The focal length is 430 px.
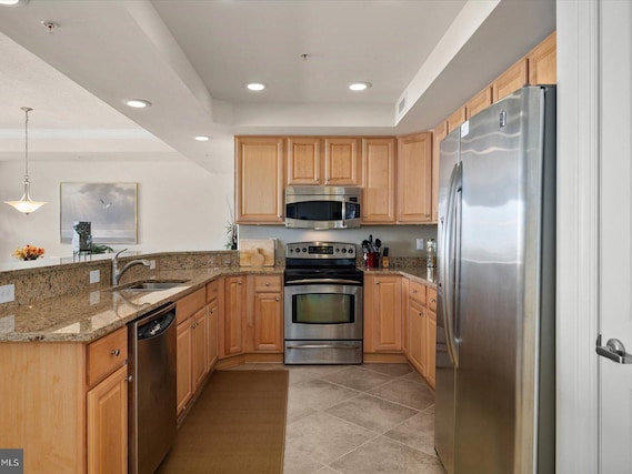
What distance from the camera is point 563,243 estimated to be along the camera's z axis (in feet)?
4.85

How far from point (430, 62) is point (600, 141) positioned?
1862 millimetres

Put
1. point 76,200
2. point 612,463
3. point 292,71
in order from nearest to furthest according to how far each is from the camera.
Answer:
1. point 612,463
2. point 292,71
3. point 76,200

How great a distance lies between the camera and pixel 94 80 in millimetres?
2722

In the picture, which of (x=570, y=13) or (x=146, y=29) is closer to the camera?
(x=570, y=13)

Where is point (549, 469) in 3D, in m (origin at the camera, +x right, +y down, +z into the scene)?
(0.83, 0.83, 1.55)

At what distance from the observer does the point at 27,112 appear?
16.2 feet

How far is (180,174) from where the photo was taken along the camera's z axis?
714 centimetres

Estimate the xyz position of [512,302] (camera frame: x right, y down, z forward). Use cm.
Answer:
(72, 24, 158)

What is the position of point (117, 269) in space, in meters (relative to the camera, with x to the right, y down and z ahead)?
(-1.40, 0.23, 2.96)

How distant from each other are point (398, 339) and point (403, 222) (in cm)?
117

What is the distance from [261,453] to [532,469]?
4.82 ft

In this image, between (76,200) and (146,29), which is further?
(76,200)

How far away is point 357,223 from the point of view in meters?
4.40

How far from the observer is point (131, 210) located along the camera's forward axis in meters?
7.00

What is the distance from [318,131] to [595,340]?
10.7 feet

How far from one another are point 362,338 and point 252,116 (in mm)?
2370

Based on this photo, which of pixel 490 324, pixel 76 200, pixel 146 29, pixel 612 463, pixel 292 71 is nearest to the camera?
pixel 612 463

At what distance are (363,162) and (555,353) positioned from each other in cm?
312

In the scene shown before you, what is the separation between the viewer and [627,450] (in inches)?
49.8

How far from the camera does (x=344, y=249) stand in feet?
15.4

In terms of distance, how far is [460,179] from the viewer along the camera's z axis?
6.54ft

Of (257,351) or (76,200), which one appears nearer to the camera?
(257,351)
